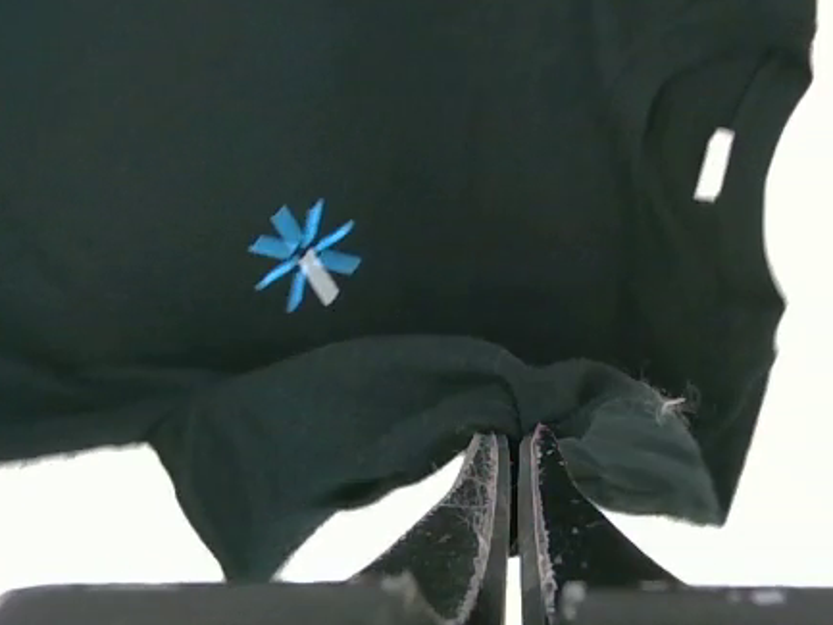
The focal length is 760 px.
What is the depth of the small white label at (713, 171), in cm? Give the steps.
Physical span ≈ 4.0 cm
Edge pixels: (706, 200), (725, 130)
Span in pixels = √((725 - 706)² + (200 - 130)²) = 73 px
Depth = focal length · physical span / span in pixels = 760 · 4.0 / 73 = 41.6 cm
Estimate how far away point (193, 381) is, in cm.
37.6
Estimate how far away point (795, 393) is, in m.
0.38
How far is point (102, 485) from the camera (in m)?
0.37
